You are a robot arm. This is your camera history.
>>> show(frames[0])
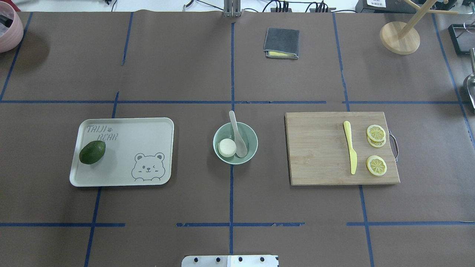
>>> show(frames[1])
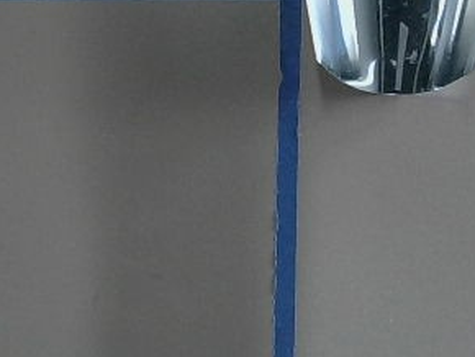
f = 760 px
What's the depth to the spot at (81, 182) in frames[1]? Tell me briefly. It's about 37.5 centimeters away.
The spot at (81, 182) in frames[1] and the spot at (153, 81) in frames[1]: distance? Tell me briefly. Estimated: 6.1 centimeters.
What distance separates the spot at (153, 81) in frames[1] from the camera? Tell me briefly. Roughly 36.4 centimeters.
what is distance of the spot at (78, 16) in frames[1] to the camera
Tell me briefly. Depth: 36.8 centimeters.
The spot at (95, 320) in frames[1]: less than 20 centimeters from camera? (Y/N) N
